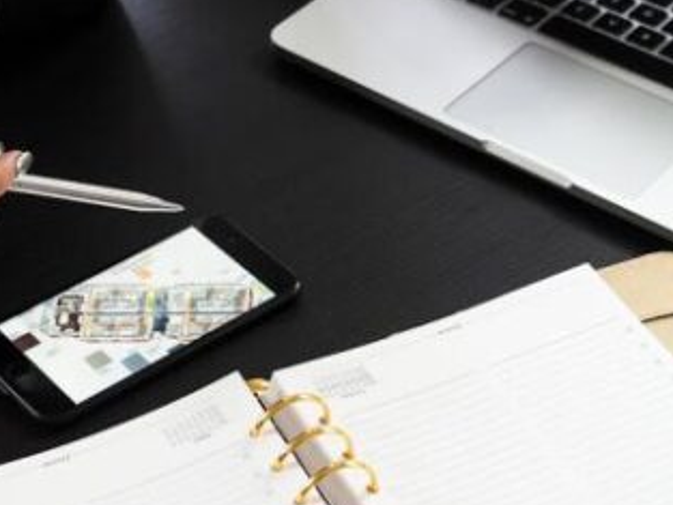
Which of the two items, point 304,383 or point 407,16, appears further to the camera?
point 407,16

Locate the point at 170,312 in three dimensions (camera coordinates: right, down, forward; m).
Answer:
(-0.09, 0.03, 0.81)

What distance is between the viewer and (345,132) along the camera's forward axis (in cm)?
95

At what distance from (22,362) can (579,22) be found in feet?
1.44

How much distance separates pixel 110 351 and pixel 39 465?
99mm

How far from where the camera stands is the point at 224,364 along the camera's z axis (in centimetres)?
79

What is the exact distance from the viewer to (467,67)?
97 centimetres

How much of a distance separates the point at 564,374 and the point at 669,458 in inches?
2.6

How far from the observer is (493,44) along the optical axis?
3.25 ft

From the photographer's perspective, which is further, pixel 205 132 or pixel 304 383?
pixel 205 132

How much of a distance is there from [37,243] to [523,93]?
0.31 meters

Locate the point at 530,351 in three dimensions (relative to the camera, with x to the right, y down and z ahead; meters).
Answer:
(0.09, 0.05, 0.77)

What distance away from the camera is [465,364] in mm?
758

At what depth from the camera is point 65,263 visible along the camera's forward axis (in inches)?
33.4

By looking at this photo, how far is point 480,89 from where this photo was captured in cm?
96

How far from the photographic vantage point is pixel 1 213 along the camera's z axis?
882mm

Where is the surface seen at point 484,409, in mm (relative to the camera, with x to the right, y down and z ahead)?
(69, 73, 733)

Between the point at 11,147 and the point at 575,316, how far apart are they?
357mm

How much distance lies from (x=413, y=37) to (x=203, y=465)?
0.39m

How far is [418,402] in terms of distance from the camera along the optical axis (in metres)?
0.73

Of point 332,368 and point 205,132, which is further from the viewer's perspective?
point 205,132
